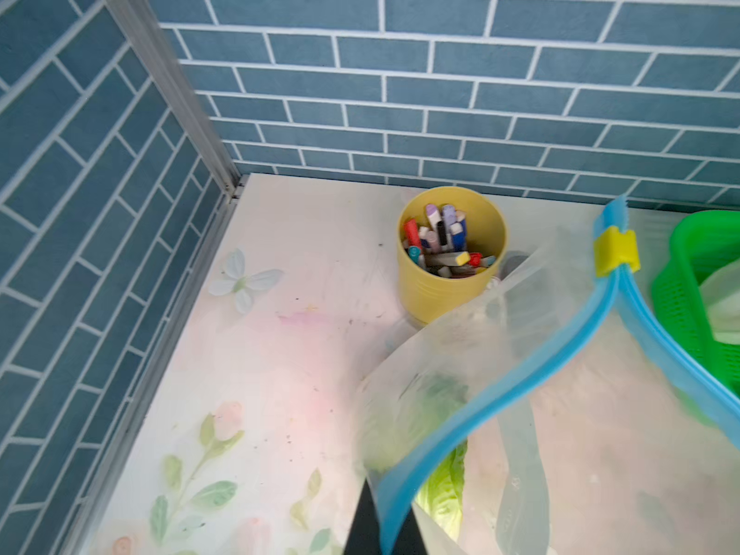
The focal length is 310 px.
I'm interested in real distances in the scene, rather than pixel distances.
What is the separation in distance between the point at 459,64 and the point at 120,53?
425 millimetres

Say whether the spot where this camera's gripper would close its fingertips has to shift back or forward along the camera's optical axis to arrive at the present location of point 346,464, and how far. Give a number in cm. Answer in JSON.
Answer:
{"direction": "forward", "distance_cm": 27.6}

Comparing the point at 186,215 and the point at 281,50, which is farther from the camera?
the point at 186,215

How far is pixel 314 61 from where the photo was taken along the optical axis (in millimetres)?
426

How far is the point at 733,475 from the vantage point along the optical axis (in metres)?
0.327

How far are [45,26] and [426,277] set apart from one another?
0.472 m

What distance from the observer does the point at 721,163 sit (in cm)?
43.8

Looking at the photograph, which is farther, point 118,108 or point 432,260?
point 118,108

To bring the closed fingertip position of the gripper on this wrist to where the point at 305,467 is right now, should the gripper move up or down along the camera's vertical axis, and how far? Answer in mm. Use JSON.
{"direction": "down", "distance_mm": 161}

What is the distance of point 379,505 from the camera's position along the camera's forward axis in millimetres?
74

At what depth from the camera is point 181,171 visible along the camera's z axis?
0.540 meters

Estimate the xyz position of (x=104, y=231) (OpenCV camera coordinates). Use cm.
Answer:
(-35.8, -5.7, 44.3)

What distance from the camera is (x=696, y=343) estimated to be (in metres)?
0.312

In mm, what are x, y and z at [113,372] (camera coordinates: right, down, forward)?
(-370, 130, 460)

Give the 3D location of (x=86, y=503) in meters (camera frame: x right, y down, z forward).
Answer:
(-0.344, 0.257, 0.376)

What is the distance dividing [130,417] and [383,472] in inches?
18.92

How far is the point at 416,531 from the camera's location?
6.5 centimetres

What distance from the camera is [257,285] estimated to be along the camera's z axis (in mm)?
499

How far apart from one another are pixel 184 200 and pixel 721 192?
871 millimetres

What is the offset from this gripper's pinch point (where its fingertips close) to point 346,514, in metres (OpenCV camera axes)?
(-0.030, 0.198, 0.251)

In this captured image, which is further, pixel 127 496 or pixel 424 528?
pixel 127 496

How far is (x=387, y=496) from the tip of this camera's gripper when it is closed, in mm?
17

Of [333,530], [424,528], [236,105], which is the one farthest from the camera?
[236,105]

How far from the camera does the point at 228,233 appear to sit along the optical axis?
0.555 m

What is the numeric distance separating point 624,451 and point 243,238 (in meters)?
0.615

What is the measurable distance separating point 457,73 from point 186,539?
613 mm

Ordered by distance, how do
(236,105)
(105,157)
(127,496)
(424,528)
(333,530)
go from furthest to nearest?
1. (236,105)
2. (105,157)
3. (127,496)
4. (333,530)
5. (424,528)
